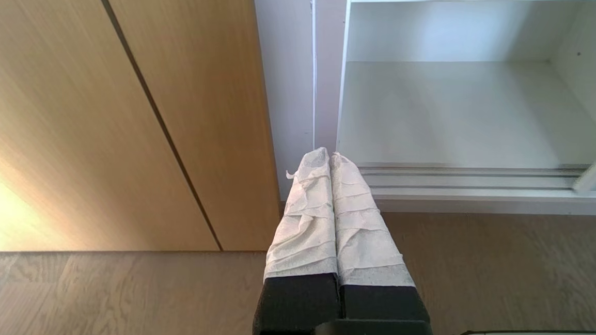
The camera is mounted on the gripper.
how much farther is the surface at (560,107) compared to the surface at (182,324)
Answer in mm.
325 mm
Compute the depth of the surface at (272,95) in camera coordinates. Answer in mm.
628 mm
Looking at this photo, what's the depth of the surface at (466,291), in mm?
814 mm
camera distance: the surface at (426,292) less than the surface at (235,154)? True or false?
False
Compute the depth of the surface at (424,40) in camera coordinates. Answer in mm.
1215 mm
Taking depth into account, what's the distance between the surface at (426,292) and the surface at (182,324), in mm?
592 mm
